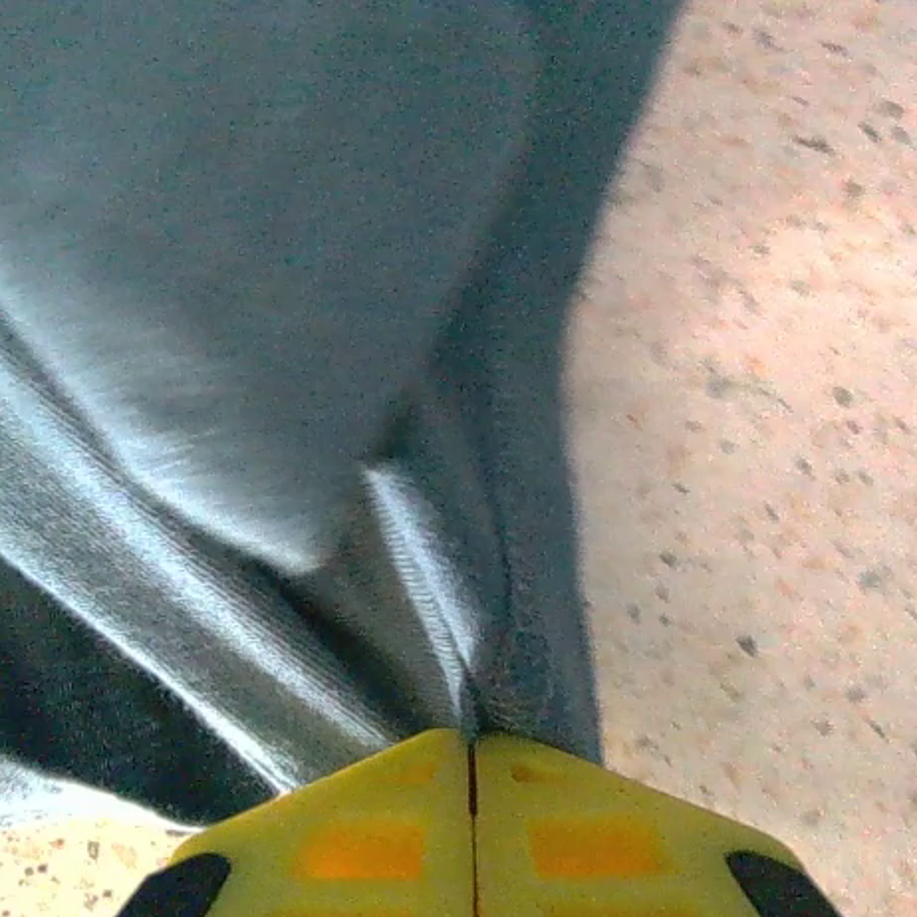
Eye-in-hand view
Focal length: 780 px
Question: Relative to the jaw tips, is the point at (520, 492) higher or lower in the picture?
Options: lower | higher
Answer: higher

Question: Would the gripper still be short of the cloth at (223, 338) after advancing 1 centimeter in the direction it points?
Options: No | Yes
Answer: Yes

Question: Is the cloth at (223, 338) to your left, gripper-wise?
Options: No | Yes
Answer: Yes

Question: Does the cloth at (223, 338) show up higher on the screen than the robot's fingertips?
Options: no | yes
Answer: yes

